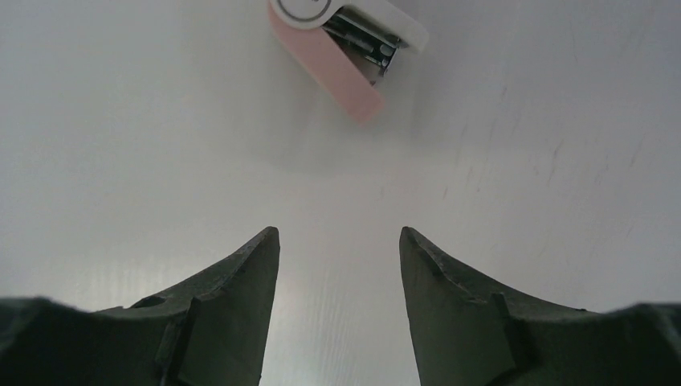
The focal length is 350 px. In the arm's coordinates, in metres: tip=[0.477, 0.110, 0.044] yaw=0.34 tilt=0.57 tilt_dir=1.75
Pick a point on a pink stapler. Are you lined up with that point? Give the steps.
Pink stapler: pixel (344, 36)
Spot straight below the gripper: (332, 204)
Error right in the picture ≈ 0.005 m
Error up in the picture ≈ 0.079 m
Picture right, in the arm's axes = (cos(yaw), sin(yaw)) = (cos(0.34), sin(0.34)) = (0.943, 0.333)
Picture up, in the arm's axes = (-sin(yaw), cos(yaw)) = (-0.333, 0.943)
Move = error right × picture right + error up × picture up = 0.005 × (0.943, 0.333) + 0.079 × (-0.333, 0.943) = (-0.022, 0.076) m
New position = tip + move = (0.477, 0.110) + (-0.022, 0.076) = (0.455, 0.186) m
Distance to move = √((-0.022)² + 0.076²) = 0.079 m
Lined up (within 0.02 m)? 0.079 ≥ 0.02, so no
